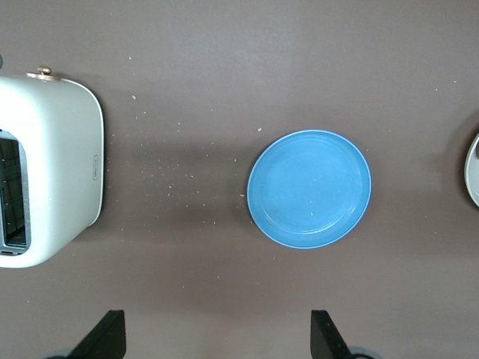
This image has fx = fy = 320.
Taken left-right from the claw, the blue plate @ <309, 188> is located 126 mm right.
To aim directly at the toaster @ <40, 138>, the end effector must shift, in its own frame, up.
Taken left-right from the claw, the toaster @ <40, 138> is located 203 mm left.
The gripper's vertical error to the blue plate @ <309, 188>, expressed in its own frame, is 46 mm up.
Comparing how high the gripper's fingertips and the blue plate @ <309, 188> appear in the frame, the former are lower.
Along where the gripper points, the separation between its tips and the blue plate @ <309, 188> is 361 mm.
